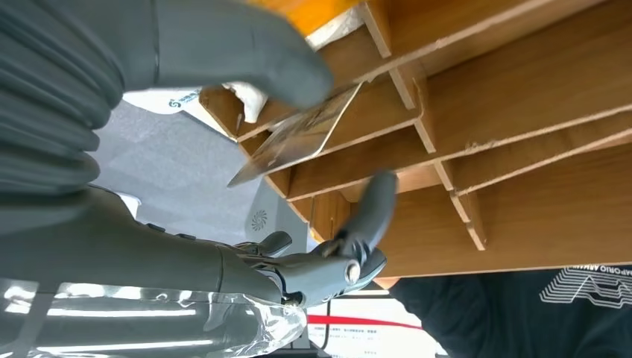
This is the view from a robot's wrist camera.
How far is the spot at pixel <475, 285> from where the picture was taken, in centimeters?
57

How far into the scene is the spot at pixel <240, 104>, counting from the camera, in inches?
8

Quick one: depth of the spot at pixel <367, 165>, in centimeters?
18

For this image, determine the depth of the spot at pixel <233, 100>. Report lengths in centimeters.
19

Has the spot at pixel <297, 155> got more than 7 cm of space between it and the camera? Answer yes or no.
yes

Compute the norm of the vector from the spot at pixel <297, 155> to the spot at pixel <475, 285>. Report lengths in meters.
0.57

